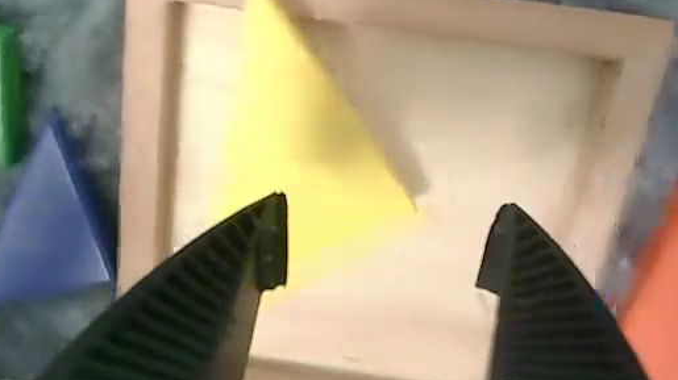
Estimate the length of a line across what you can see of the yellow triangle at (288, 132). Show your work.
True size ~ 3.6 cm
Edge pixels: (227, 174), (342, 96)
Size in pixels = sqrt((342 - 227)**2 + (174 - 96)**2) = 139 px
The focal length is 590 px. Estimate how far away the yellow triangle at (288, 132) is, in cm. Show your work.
Distance = focal length * true size / size in pixels = 590 * 3.6 / 139 = 15.3 cm
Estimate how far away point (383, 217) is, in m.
0.151
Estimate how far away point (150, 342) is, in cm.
8.7
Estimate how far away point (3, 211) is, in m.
0.165
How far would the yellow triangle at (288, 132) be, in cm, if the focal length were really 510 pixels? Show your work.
Distance = focal length * true size / size in pixels = 510 * 3.6 / 139 = 13.2 cm
